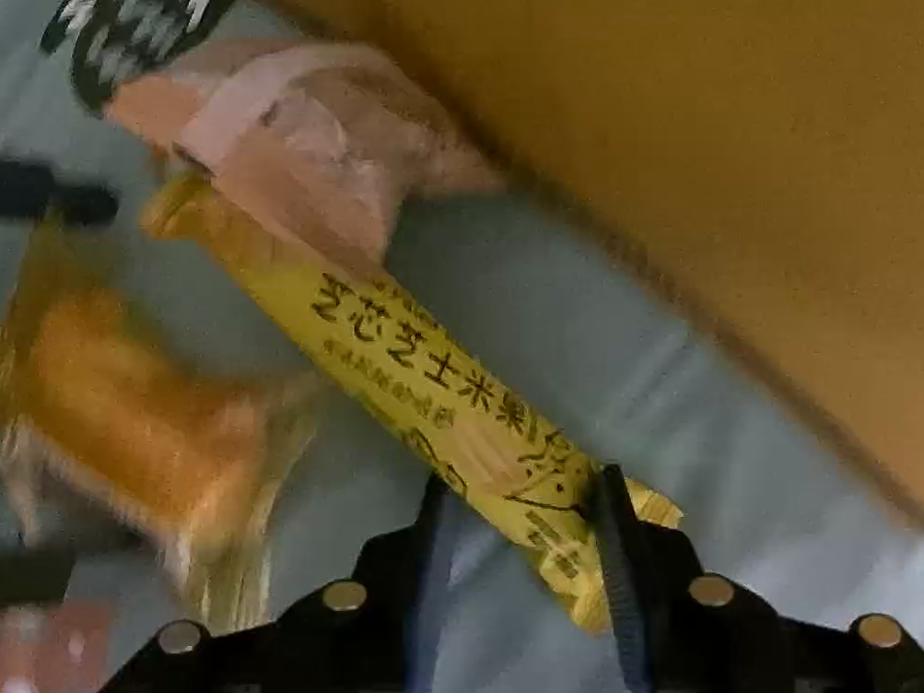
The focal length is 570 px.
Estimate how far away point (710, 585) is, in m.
0.076
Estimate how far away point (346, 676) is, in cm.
6.2
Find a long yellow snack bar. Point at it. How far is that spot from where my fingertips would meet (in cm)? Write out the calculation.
Where the fingertips would meet: pixel (533, 502), depth ≈ 12.9 cm
Long yellow snack bar: pixel (363, 331), depth ≈ 9.7 cm
Forward = object depth − fingertip depth = 9.7 − 12.9 = -3.2 cm
Right of the fingertips ≈ -3.0 cm
Down from the fingertips ≈ -3.9 cm
Straight-line distance = √(forward² + right² + down²) = √((-3.2)² + (-3.0)² + (-3.9)²) = 5.9 cm
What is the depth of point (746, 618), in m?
0.069
